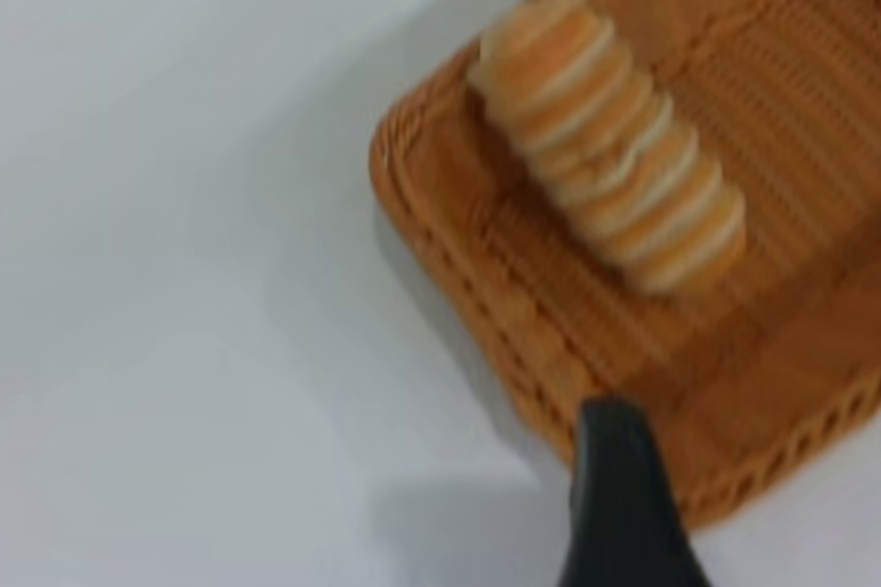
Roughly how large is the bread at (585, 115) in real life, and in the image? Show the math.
True span ~ 13.5 cm
Endpoints: (509, 16), (713, 282)
Apparent span = sqrt((713 - 509)**2 + (282 - 16)**2) = 335 px
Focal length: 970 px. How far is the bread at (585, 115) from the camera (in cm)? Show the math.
Depth = focal length * true span / apparent span = 970 * 13.5 / 335 = 39.1 cm
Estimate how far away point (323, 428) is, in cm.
40.4
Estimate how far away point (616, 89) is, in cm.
35.8
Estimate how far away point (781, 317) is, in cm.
40.8
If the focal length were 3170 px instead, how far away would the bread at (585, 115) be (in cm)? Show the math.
Depth = focal length * true span / apparent span = 3170 * 13.5 / 335 = 127.7 cm
